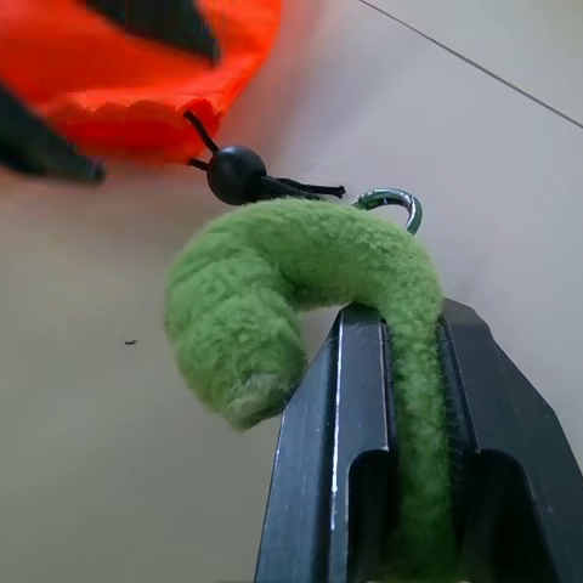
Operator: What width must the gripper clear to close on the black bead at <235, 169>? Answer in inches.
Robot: 0.6 inches
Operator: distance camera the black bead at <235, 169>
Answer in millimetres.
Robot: 143 millimetres
